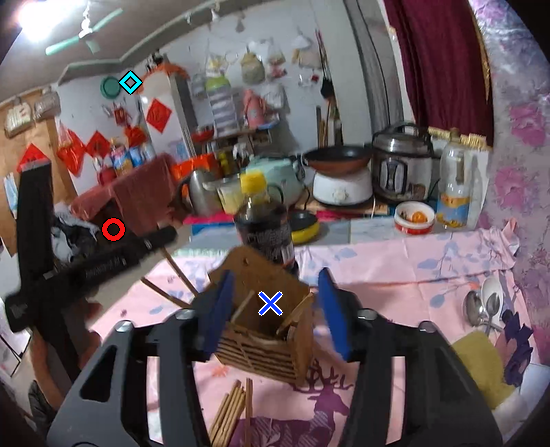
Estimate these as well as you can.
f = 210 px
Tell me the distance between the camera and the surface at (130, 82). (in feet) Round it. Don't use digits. Six feet.
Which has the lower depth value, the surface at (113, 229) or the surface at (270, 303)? The surface at (270, 303).
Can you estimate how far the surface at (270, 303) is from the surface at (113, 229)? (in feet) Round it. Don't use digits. Eight feet.
